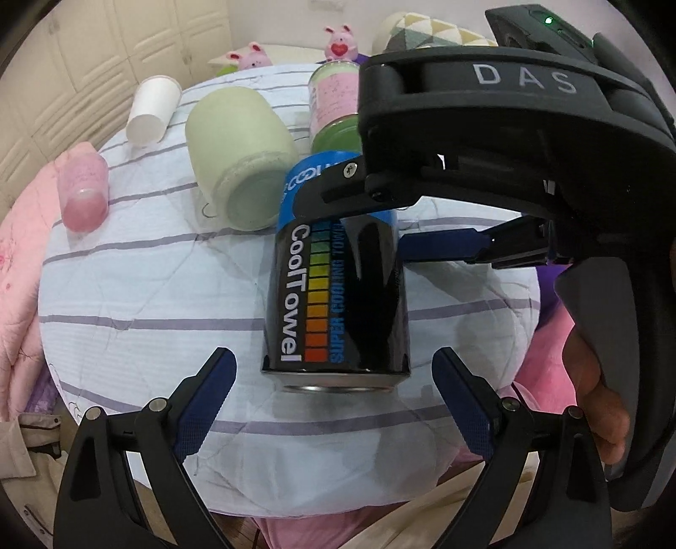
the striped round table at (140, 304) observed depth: 14.5 cm
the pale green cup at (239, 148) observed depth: 12.7 cm
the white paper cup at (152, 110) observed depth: 19.6 cm
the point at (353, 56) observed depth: 63.6 cm
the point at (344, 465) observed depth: 10.6 cm
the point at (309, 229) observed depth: 9.9 cm
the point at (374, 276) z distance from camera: 9.5 cm
